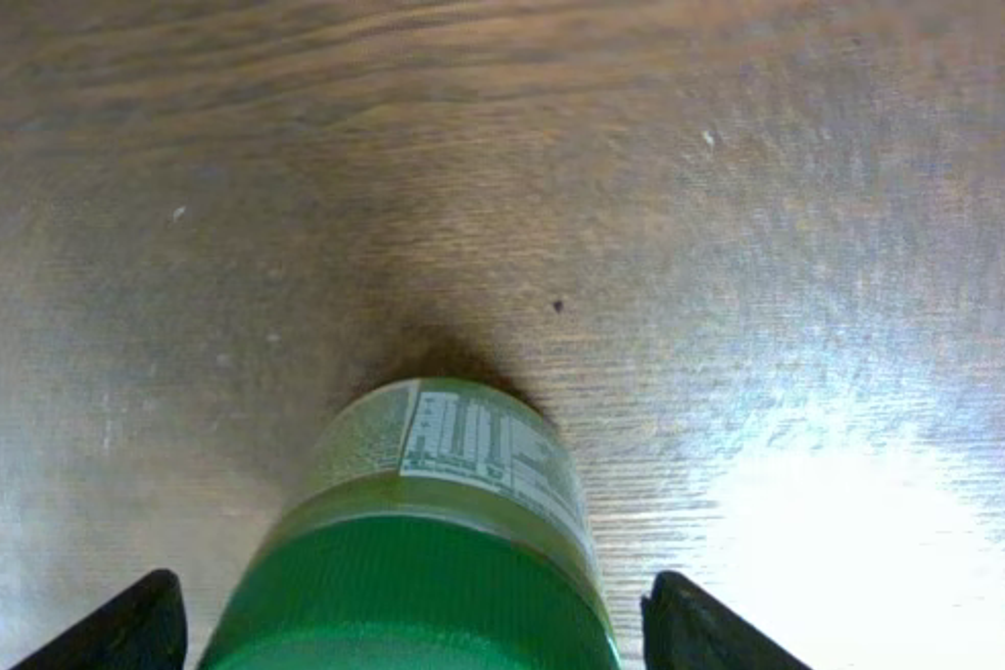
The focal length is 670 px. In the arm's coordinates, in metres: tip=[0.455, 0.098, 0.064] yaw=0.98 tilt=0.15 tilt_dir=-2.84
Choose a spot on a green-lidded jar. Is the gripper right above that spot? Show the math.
Green-lidded jar: pixel (415, 624)
Going straight down, the gripper lands at: (405, 608)
Error right in the image ≈ 0.002 m
Error up in the image ≈ 0.005 m (measured parallel to the ground, though from here the point appears below the landing spot)
Image right, in the arm's axes = (cos(yaw), sin(yaw)) = (cos(0.98), sin(0.98)) = (0.557, 0.830)
Image up, in the arm's axes = (-sin(yaw), cos(yaw)) = (-0.830, 0.557)
Move = error right * image right + error up * image up = 0.002 * (0.557, 0.830) + 0.005 * (-0.830, 0.557) = (-0.003, 0.004) m
Goal = tip + move = (0.455, 0.098) + (-0.003, 0.004) = (0.452, 0.102) m
Length of the move = sqrt((-0.003)^2 + 0.004^2) = 0.005 m
Lined up (within 0.02 m)? 0.005 < 0.02, so yes
